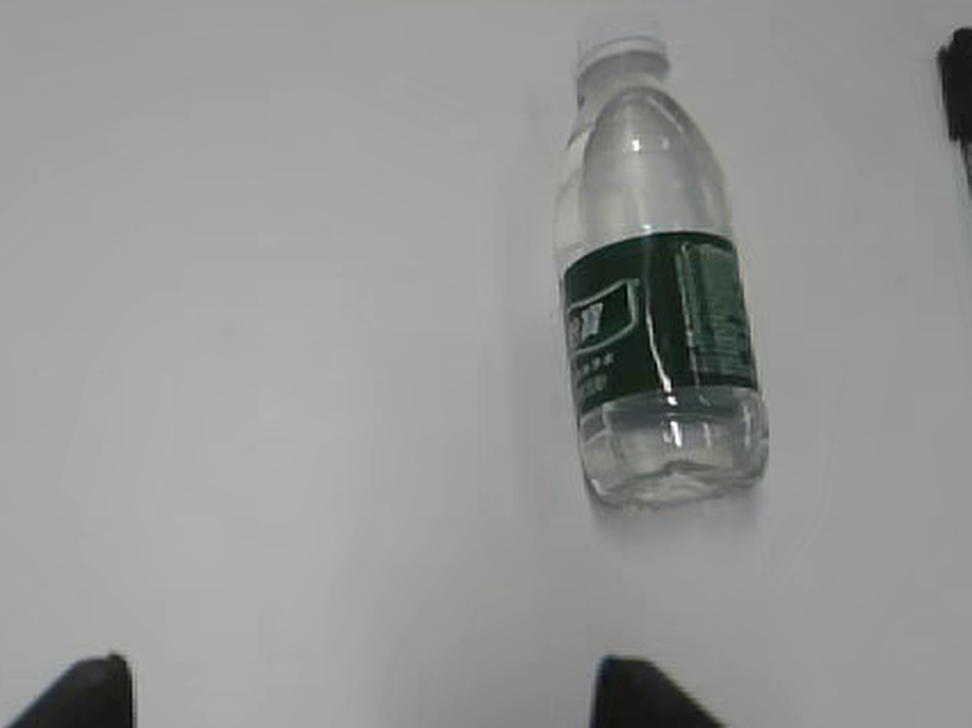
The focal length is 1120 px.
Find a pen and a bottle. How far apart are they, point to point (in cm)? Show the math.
Pen: at (961, 58), depth ≈ 43.2 cm
Bottle: at (662, 366), depth ≈ 35.9 cm
Gap across the image ≈ 18.2 cm
Depth gap = 43.2 - 35.9 = 7.3 cm
Straight-line distance = √(gap across the image² + depth gap²) = √(18.2² + 7.3²) = 19.6 cm
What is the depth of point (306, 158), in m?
0.454
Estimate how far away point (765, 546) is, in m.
0.398
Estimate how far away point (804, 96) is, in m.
0.443
